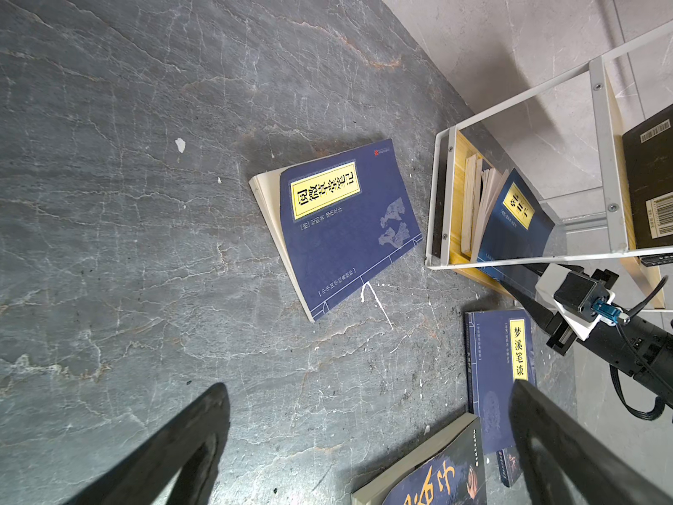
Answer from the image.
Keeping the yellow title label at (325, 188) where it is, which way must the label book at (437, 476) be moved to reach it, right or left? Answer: left
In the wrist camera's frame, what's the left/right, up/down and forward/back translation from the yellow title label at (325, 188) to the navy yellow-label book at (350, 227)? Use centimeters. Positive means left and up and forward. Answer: -2.2, -3.4, 2.6
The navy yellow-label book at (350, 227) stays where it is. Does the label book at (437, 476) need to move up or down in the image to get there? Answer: up
